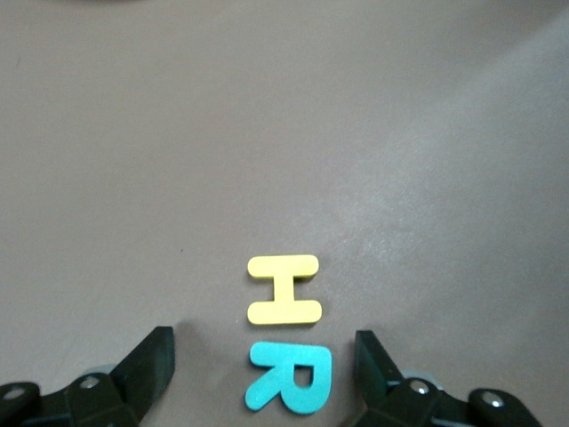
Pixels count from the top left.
- how far the blue letter seen at <279, 356> from gripper fingers
Give it in inches. Roughly is fine.
- 1 inch.
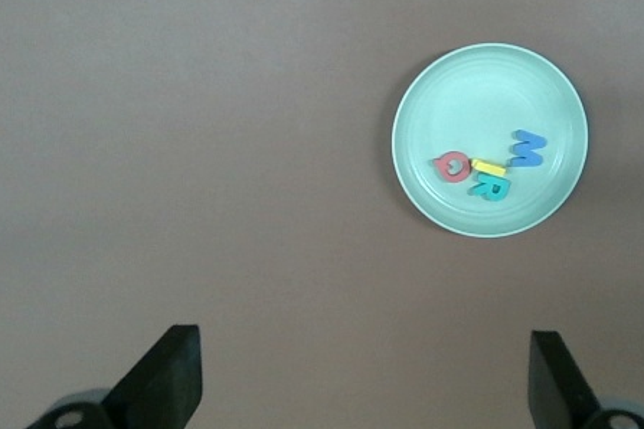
- how far the blue plate seen at <486, 91> from gripper fingers
A) 12 inches B) 17 inches
- B
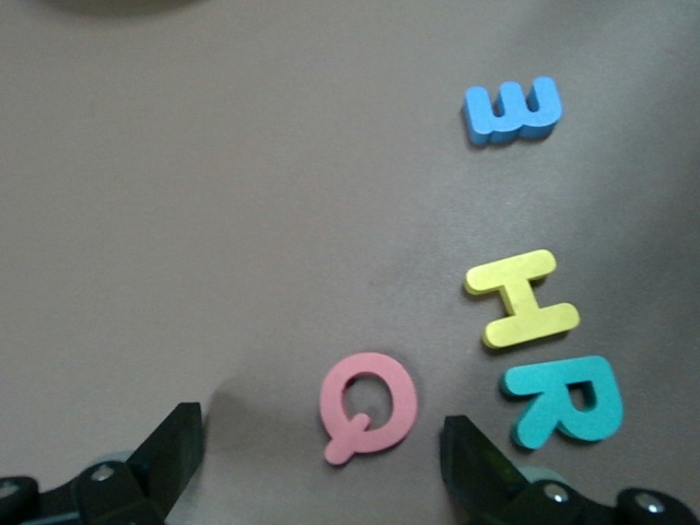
- how far the blue letter seen at <550, 412> from gripper fingers
A) 3 inches B) 2 inches C) 1 inch
- A
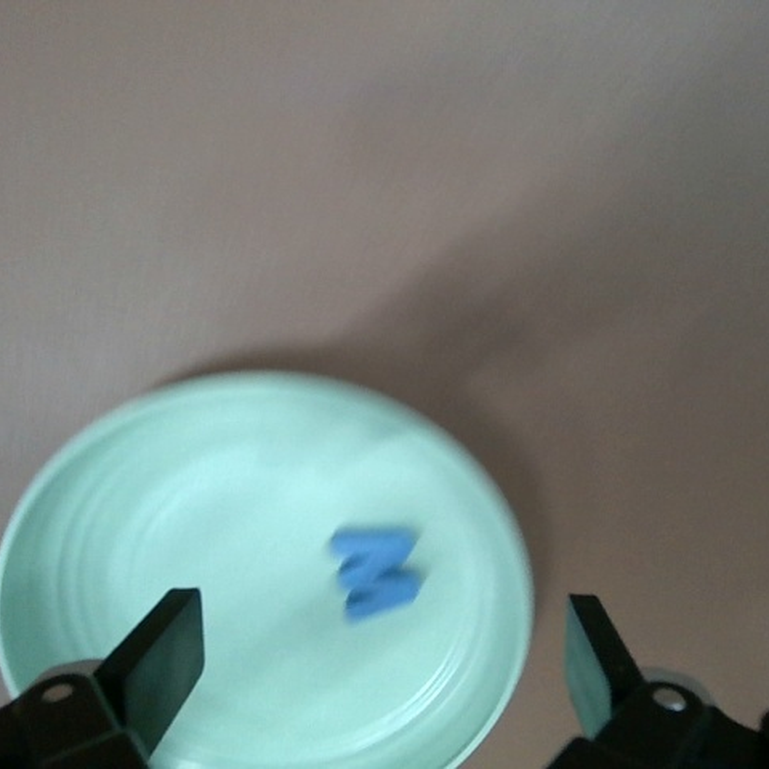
- how far the plate seen at <218, 484> from gripper fingers
A) 4 inches B) 7 inches
- A
